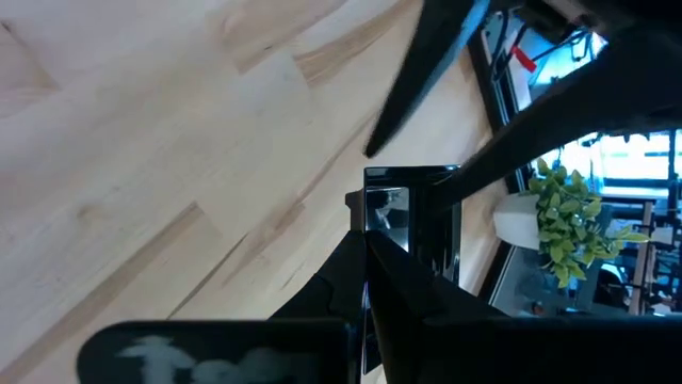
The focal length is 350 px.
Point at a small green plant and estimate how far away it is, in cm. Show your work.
Pixel: (577, 241)
Edge pixels: (543, 253), (597, 195)
Span in pixels = sqrt((597 - 543)**2 + (253 - 195)**2) = 79 px
Actual span ~ 10.4 cm
Depth = focal length * actual span / span in pixels = 350 * 10.4 / 79 = 46.1 cm
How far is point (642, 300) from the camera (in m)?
2.648
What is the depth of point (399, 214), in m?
0.120
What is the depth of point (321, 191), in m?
0.296
